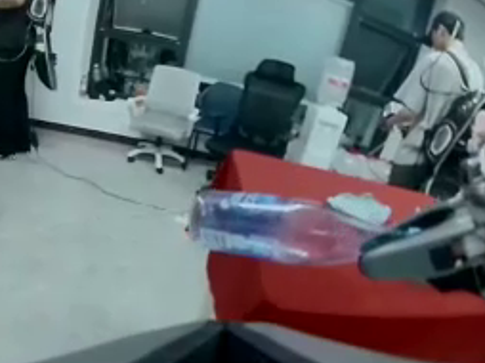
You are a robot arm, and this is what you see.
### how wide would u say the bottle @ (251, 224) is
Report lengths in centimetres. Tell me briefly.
The breadth of the bottle @ (251, 224) is about 5.9 cm.

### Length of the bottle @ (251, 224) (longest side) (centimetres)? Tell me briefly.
The overall length of the bottle @ (251, 224) works out to 17.4 cm.

